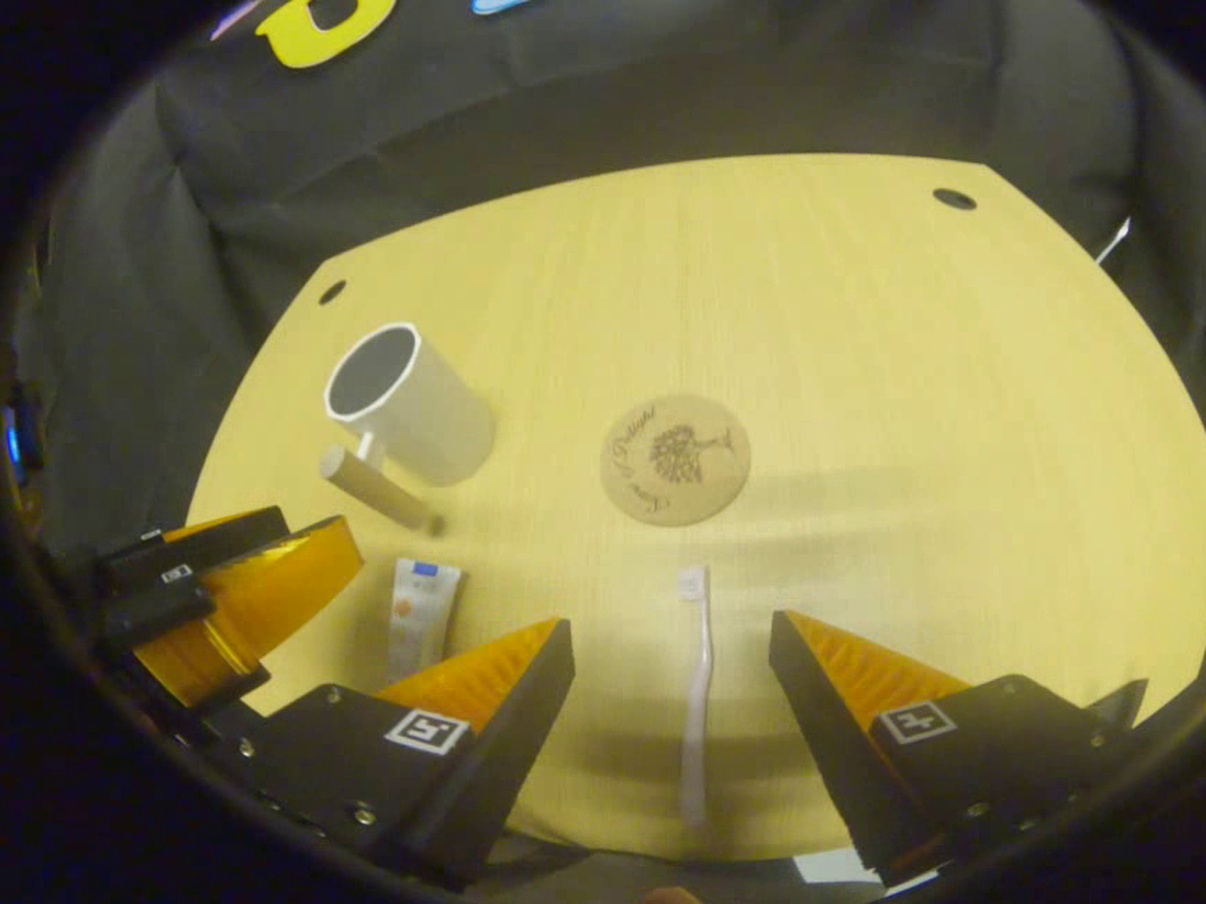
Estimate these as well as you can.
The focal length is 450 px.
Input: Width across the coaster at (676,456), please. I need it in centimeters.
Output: The true width of the coaster at (676,456) is 9.4cm.
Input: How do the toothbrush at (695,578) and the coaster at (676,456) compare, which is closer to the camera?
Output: Of the toothbrush at (695,578) and the coaster at (676,456), the shallower in depth is the toothbrush.
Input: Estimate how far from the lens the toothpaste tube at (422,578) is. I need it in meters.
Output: The camera sees the toothpaste tube at (422,578) at a depth of 0.224m.
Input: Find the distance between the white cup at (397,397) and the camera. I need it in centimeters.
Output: The camera sees the white cup at (397,397) at a depth of 21.0cm.
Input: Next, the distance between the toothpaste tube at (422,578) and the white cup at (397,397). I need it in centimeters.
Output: The toothpaste tube at (422,578) and the white cup at (397,397) sit about 12.2cm from each other.
